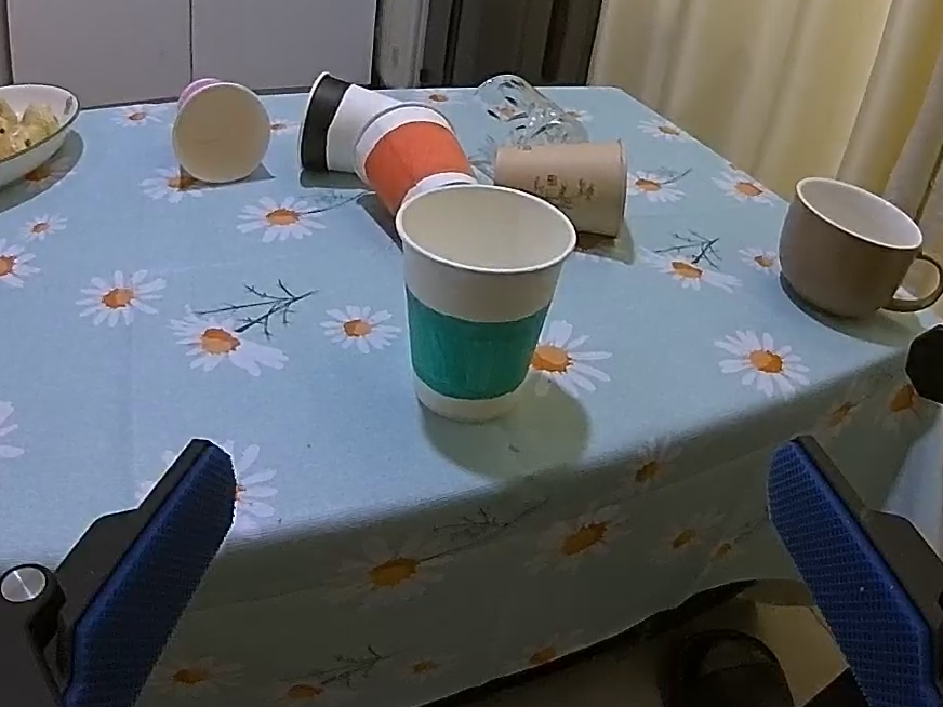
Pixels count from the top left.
What's the minimum gripper opening that fits around the teal-sleeved cup at pixel (488, 301)?
Answer: Roughly 6.1 cm
How long do you think the teal-sleeved cup at pixel (488, 301) is?
Answer: Roughly 10.6 cm
whats closer to the camera the teal-sleeved cup at pixel (488, 301) or the brown paper cup at pixel (584, 178)
Answer: The teal-sleeved cup
How much distance separates the camera from the beige mug at pixel (848, 247)?
Answer: Roughly 39.0 cm
